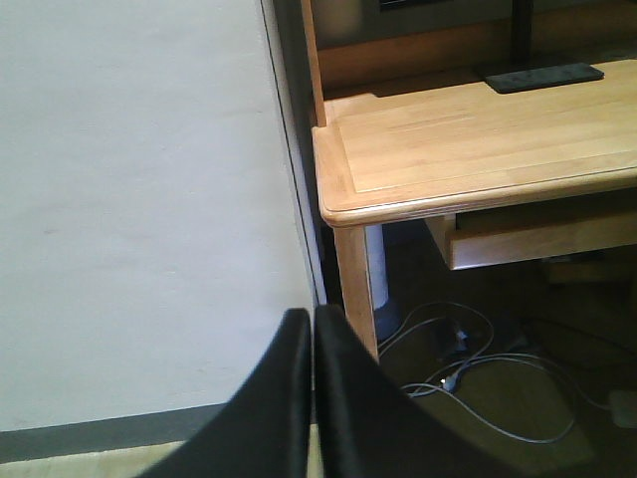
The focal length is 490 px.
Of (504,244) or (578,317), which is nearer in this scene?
(504,244)

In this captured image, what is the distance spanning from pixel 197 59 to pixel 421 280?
3.606 feet

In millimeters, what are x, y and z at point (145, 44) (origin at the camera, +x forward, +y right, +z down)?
(735, -239, -258)

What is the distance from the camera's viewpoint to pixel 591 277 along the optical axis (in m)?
1.444

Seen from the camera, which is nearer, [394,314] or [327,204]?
[327,204]

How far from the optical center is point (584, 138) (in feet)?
2.059

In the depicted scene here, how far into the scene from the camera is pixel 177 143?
0.816 meters

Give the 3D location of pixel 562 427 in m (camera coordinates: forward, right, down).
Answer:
(1.092, 0.560, 0.459)

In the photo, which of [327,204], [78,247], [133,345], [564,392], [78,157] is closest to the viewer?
[327,204]

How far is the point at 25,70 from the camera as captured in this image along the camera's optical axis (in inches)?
29.40

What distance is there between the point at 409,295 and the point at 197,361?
74.2 centimetres

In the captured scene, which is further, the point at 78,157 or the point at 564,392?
the point at 564,392

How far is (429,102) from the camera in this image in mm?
836

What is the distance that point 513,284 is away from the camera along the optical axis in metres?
1.510

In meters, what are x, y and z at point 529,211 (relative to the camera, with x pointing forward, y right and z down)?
(0.602, 0.269, -0.008)

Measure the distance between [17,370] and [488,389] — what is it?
42.09 inches

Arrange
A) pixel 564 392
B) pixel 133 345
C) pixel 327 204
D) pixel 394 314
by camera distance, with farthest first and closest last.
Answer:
pixel 394 314 → pixel 564 392 → pixel 133 345 → pixel 327 204

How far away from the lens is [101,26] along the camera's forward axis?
720mm

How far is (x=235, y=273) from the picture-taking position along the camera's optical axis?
0.951 meters

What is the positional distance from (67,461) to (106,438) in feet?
0.447

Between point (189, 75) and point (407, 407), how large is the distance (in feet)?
2.476

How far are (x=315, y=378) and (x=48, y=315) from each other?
103.7cm

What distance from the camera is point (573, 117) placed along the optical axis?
687mm
